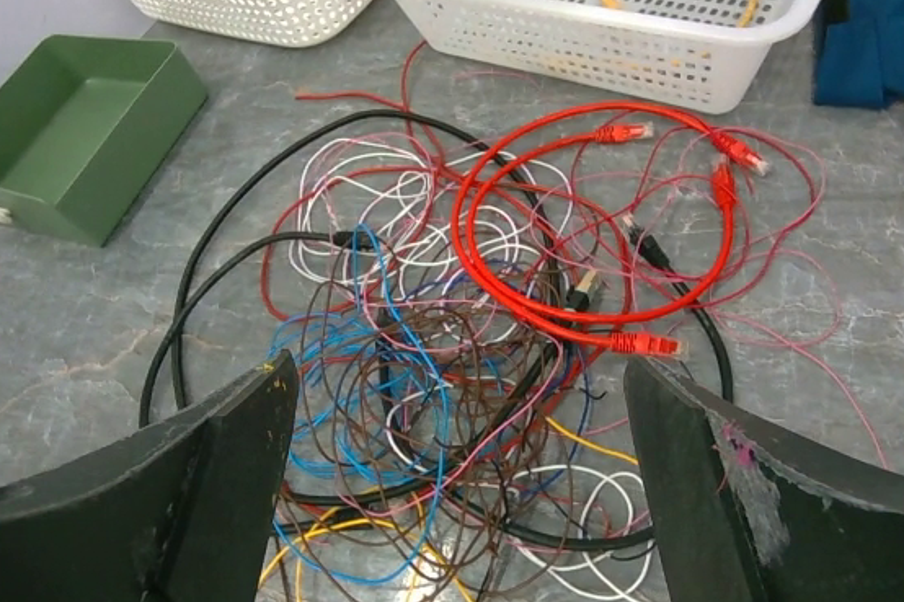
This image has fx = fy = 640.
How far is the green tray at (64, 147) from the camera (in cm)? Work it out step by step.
Real size ≈ 21.2 cm
Opposite edges: (5, 223), (134, 40)
Size in the image = √((134 − 5)² + (223 − 40)²) = 224 px
Depth = focal length × real size / size in the image = 640 × 21.2 / 224 = 60.6 cm
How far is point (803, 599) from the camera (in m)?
0.071
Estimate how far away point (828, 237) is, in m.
0.407
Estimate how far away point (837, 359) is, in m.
0.367
